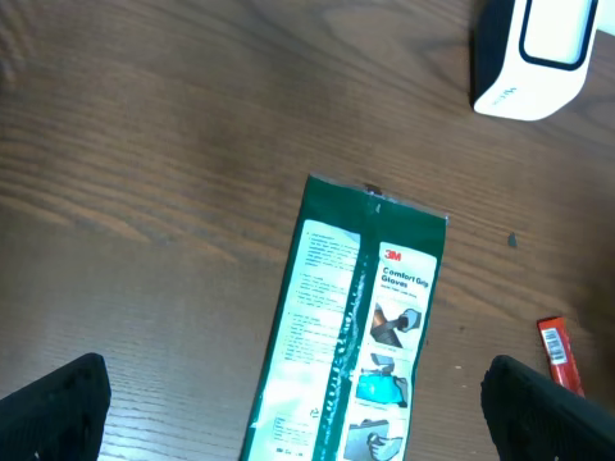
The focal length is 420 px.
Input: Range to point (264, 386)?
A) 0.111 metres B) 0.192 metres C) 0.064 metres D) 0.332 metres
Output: D) 0.332 metres
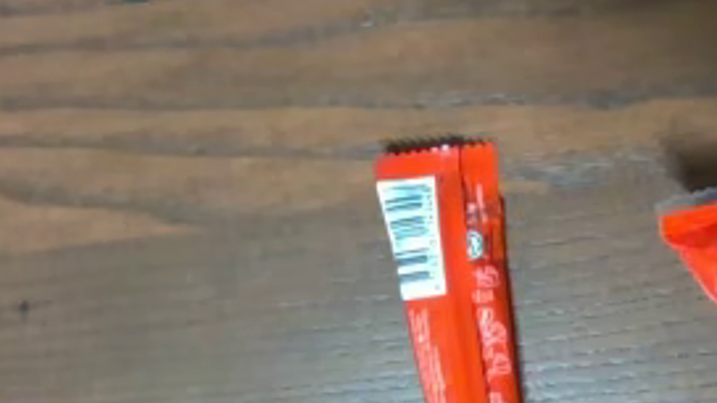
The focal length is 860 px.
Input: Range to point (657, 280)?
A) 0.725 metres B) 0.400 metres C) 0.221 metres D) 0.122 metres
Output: C) 0.221 metres
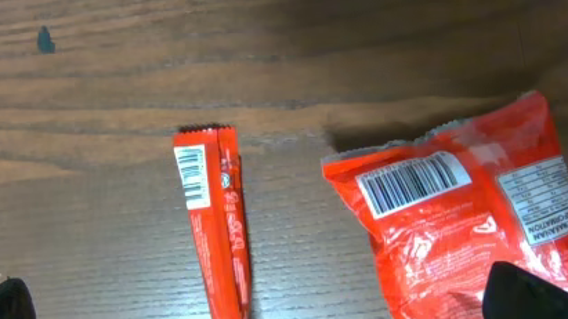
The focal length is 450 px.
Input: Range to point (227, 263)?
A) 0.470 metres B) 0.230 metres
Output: B) 0.230 metres
